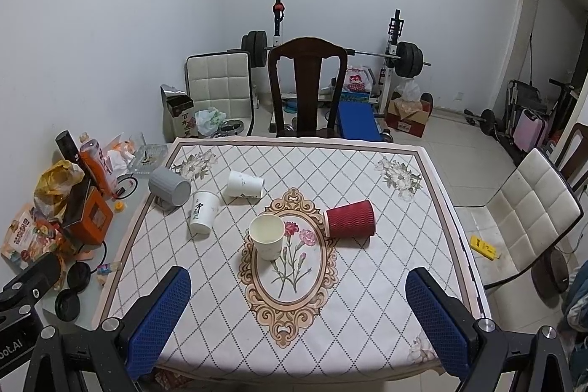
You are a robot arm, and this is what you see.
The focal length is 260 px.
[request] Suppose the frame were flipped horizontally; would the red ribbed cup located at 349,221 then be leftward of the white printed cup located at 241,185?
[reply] yes
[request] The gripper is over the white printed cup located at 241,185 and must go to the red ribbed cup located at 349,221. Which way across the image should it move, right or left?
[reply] right
